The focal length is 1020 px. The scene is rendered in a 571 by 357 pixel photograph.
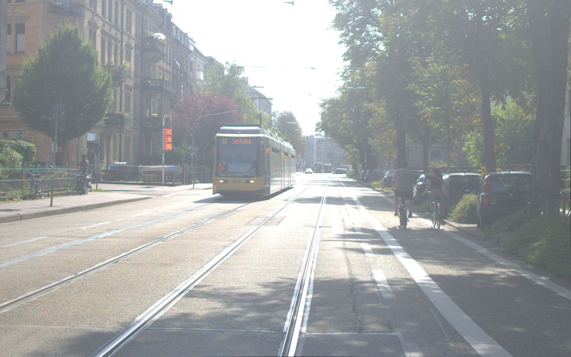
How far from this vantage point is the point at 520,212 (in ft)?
84.4

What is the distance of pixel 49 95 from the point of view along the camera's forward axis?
54.6 metres

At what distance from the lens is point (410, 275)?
14796 millimetres

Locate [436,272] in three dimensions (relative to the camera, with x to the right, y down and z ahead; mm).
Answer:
(2322, 1469, 15449)

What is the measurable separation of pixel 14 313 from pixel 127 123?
69.1m

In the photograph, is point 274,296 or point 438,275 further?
point 438,275

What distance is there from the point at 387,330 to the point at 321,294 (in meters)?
2.63

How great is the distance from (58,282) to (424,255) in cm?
780

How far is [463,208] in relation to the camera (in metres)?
31.8

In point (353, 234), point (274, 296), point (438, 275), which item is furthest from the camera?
point (353, 234)

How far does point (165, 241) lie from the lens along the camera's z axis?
20534 mm

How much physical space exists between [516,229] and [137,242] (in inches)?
341

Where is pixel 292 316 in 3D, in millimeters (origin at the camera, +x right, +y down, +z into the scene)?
(94, 1465, 10603)

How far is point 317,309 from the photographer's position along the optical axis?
11186 mm

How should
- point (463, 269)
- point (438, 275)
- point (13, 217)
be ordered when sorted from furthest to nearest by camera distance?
1. point (13, 217)
2. point (463, 269)
3. point (438, 275)

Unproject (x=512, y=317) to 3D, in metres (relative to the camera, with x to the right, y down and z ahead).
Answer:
(2.42, 1.50, 10.77)

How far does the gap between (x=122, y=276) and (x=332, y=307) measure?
379 centimetres

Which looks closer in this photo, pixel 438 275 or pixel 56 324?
pixel 56 324

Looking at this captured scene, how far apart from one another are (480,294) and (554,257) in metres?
4.30

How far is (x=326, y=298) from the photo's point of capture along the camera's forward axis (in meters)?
12.1

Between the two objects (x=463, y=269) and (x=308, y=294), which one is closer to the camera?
(x=308, y=294)

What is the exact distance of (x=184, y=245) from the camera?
64.2ft

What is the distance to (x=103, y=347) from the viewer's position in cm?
857
